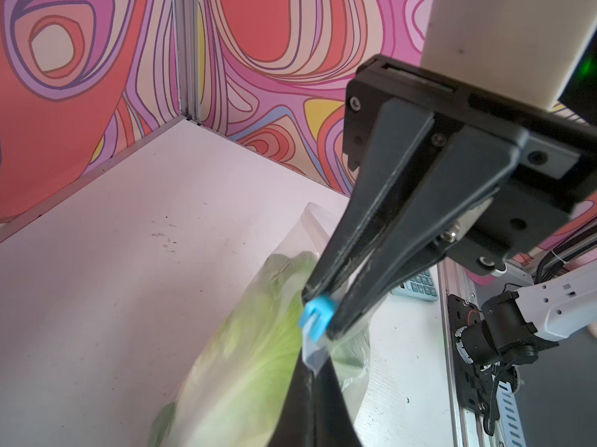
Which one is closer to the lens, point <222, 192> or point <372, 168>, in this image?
Point <372, 168>.
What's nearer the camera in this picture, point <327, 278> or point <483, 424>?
Point <327, 278>.
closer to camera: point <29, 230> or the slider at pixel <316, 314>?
The slider at pixel <316, 314>.
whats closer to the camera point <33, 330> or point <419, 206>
Point <419, 206>.
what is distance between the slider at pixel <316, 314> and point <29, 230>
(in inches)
20.0 in.
